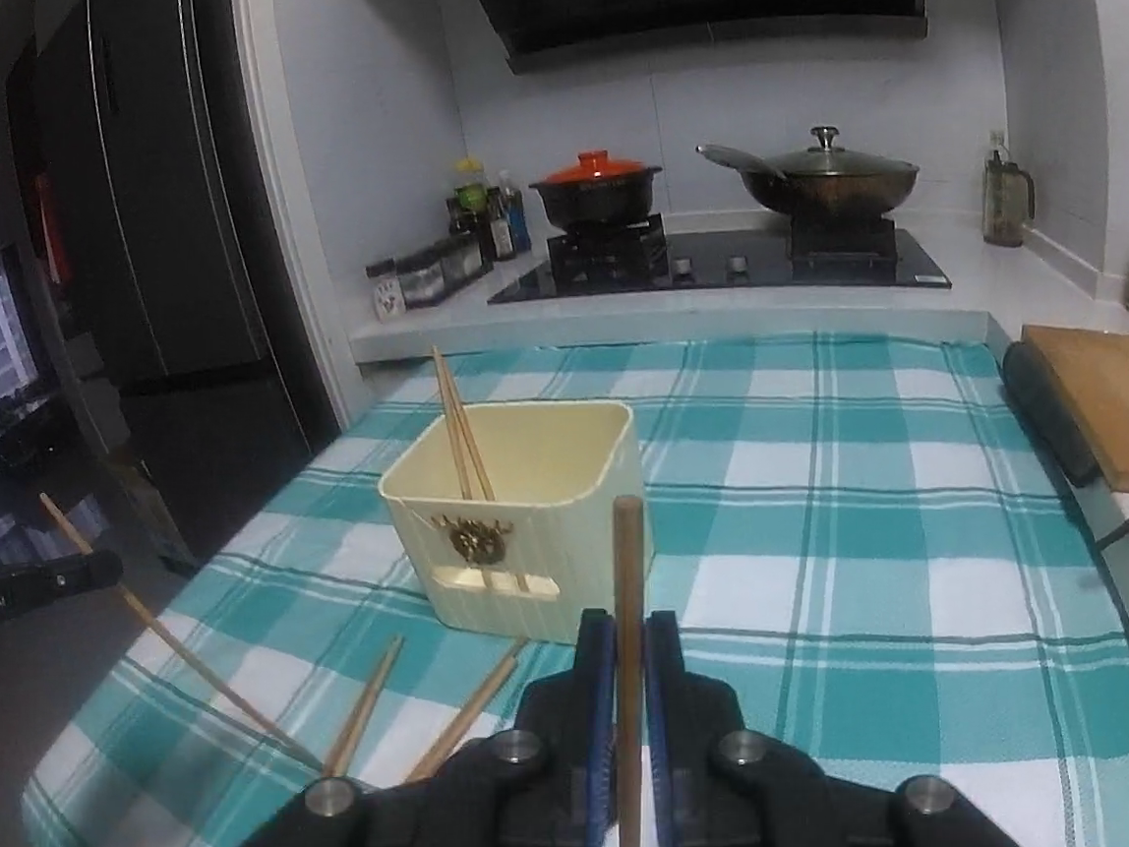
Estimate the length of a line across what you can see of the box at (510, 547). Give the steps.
Physical size ≈ 18.2 cm
Endpoints: (485, 634), (553, 402)
Size in the image = sqrt((553 - 485)^2 + (634 - 402)^2) = 242 px
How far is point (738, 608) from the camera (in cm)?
41.8
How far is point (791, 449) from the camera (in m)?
0.58
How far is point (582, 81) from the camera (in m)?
1.17
